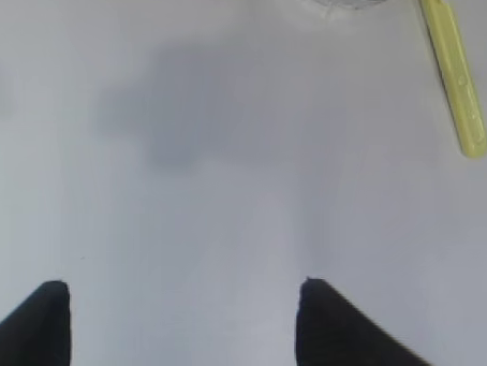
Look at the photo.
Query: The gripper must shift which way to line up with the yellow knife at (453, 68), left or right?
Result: It's right for the yellow knife at (453, 68).
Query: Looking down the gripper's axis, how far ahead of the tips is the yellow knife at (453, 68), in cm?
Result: Roughly 19.2 cm ahead of the tips.
